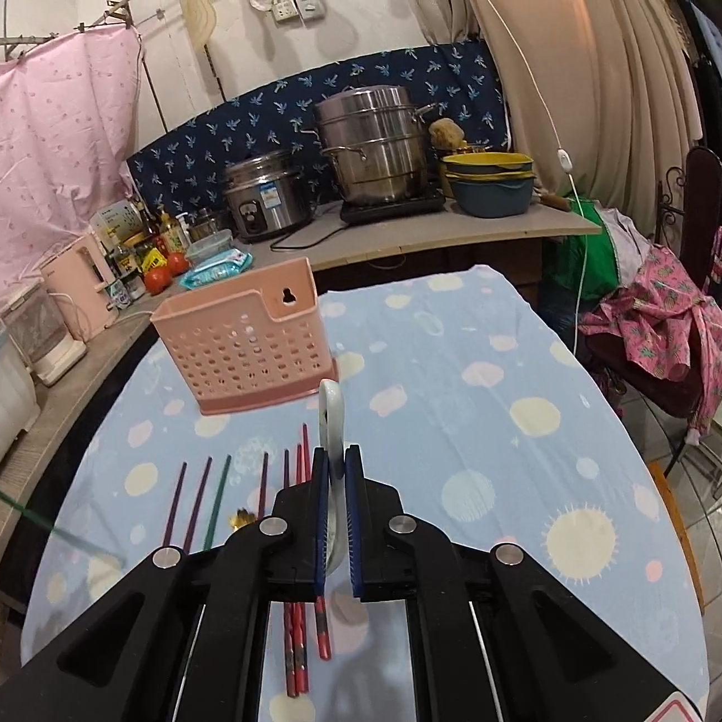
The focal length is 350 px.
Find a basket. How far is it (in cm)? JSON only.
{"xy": [246, 339], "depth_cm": 36.1}
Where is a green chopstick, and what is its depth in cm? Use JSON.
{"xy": [215, 512], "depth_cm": 30.3}
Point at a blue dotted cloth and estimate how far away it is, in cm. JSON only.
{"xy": [471, 410], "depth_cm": 32.8}
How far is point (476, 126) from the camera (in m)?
0.837
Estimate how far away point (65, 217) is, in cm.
79.2
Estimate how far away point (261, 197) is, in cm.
88.5
